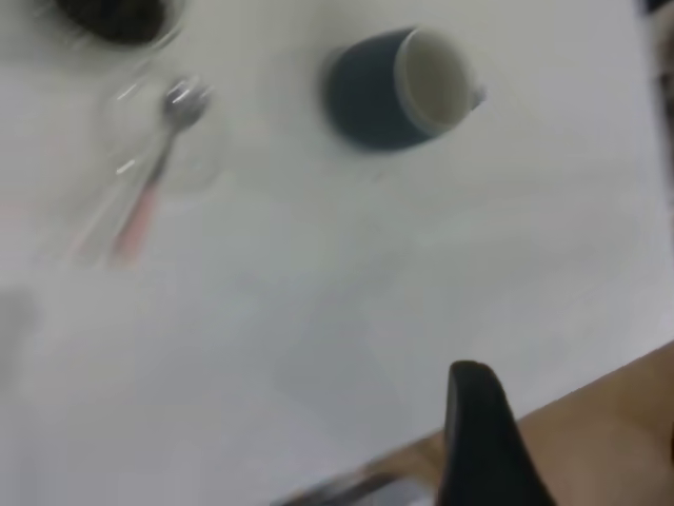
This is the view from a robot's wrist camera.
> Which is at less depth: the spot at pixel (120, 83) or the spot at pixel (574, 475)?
spot at pixel (120, 83)
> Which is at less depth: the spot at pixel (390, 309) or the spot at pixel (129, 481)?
spot at pixel (129, 481)
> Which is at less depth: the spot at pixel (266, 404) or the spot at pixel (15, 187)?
spot at pixel (15, 187)
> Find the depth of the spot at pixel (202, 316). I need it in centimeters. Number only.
45.6
